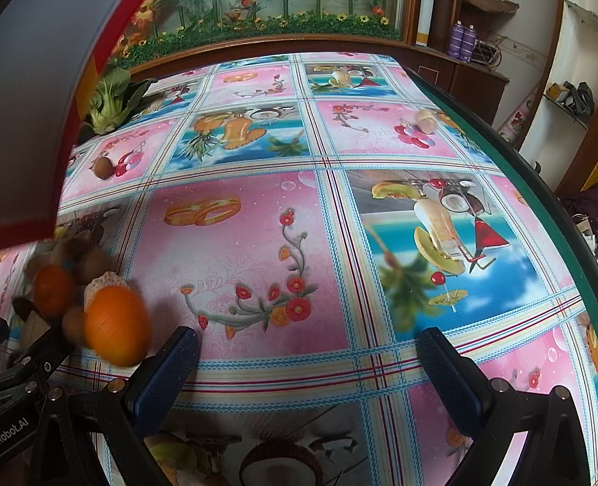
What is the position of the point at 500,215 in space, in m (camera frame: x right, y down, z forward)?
(0.157, -0.023, 0.159)

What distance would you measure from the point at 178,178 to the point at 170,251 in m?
0.073

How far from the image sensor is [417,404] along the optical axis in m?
0.088

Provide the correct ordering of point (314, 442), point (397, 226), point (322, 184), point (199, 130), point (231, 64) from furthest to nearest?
point (231, 64), point (199, 130), point (322, 184), point (397, 226), point (314, 442)

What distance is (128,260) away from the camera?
0.458ft

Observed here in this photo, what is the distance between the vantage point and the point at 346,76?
33.4cm

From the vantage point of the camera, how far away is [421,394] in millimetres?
91

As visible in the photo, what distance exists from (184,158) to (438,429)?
25.6 cm

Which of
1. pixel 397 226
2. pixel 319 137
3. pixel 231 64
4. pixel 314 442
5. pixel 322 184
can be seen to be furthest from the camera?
pixel 231 64

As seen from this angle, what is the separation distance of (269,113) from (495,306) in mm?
268

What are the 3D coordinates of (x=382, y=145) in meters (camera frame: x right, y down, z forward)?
(0.073, -0.086, 0.210)

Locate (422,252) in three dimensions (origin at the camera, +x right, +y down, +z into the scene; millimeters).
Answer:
(71, 5, 139)

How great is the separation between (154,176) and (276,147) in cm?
10.7

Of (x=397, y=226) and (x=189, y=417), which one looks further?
(x=397, y=226)

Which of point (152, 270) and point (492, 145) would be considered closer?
point (152, 270)

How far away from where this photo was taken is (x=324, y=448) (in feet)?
0.261

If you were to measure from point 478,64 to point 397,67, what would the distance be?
1.091 meters

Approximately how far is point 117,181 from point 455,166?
30.6 cm

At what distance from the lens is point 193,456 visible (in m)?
0.075

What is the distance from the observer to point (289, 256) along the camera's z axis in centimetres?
14.0

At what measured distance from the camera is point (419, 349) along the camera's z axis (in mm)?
101

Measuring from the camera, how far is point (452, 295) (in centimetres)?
12.1

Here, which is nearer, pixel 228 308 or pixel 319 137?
pixel 228 308
